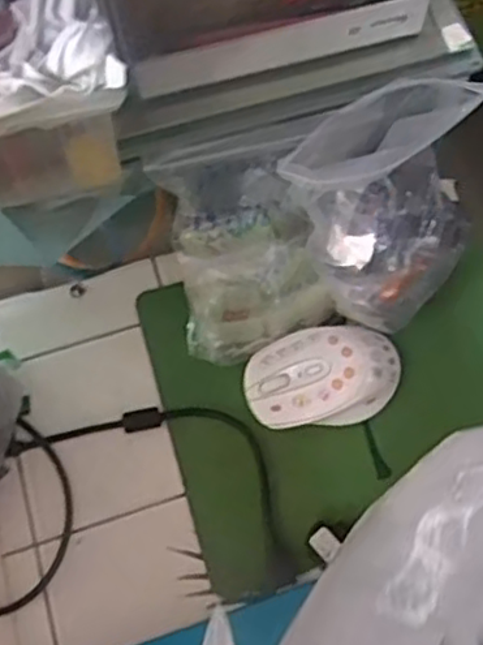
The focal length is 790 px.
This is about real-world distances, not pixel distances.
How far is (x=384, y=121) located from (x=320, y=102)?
1.55 inches

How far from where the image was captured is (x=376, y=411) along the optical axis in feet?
1.733

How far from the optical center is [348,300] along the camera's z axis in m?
0.511

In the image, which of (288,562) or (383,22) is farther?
(288,562)

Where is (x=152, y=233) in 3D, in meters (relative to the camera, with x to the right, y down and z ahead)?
(-0.064, -0.065, 0.571)

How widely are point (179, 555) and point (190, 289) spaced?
16.8cm

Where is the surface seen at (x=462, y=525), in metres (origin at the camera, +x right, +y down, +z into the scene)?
(0.070, 0.064, 0.251)

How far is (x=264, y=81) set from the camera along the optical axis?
44.3 cm

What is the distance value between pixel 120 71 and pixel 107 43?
1.3cm

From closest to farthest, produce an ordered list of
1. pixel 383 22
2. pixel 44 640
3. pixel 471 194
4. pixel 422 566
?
1. pixel 422 566
2. pixel 383 22
3. pixel 44 640
4. pixel 471 194

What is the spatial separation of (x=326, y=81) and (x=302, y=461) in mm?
244

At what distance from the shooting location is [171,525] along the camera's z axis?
51.7cm

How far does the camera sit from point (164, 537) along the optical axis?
1.691ft

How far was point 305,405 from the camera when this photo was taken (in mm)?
508

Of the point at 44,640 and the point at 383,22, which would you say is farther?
the point at 44,640

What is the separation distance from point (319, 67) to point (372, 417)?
9.08 inches

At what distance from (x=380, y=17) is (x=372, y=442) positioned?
0.269 metres

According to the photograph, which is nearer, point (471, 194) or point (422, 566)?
point (422, 566)

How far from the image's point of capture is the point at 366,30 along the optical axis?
1.428ft

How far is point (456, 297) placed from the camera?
21.77 inches

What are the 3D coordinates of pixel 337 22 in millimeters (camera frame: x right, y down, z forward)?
(54, -167, 426)

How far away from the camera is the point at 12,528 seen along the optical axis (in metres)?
0.521

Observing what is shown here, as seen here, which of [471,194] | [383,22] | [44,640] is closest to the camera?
[383,22]
